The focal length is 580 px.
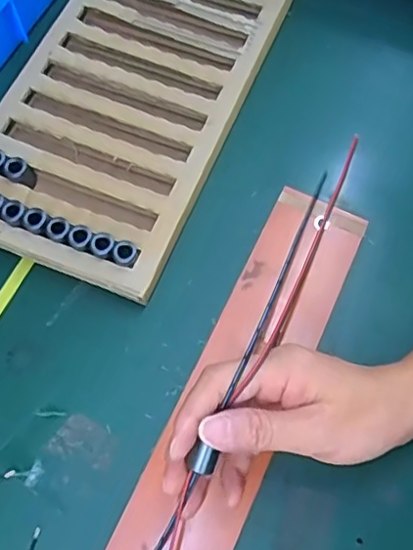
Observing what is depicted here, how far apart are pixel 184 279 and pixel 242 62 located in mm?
188

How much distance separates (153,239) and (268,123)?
0.135m

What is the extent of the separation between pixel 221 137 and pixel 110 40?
0.432 feet

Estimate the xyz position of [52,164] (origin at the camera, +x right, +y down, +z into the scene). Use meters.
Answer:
(-0.116, -0.085, 0.444)

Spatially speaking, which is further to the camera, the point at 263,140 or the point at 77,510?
the point at 263,140

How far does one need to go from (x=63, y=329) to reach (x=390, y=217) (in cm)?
26.4

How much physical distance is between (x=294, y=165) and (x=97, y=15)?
213 mm

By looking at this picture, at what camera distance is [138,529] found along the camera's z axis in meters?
0.387

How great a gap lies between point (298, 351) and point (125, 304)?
148 mm

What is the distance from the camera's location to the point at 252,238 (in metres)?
0.456

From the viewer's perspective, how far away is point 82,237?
0.422 m

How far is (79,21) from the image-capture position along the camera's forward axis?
1.573 feet

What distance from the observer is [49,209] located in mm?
438

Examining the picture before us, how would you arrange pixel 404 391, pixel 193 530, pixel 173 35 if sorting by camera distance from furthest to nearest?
1. pixel 173 35
2. pixel 193 530
3. pixel 404 391

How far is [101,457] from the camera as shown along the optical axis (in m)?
0.410

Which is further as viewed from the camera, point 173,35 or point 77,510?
point 173,35

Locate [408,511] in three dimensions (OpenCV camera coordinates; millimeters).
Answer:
(133, 153, 392)

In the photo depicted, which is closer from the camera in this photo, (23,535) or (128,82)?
(23,535)

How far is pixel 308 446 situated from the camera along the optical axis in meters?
0.330

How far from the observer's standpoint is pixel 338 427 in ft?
1.079

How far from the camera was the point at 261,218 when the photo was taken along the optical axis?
0.462m

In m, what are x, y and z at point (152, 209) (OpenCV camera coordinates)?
(-0.040, -0.050, 0.436)

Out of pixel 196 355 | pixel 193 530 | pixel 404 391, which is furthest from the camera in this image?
pixel 196 355
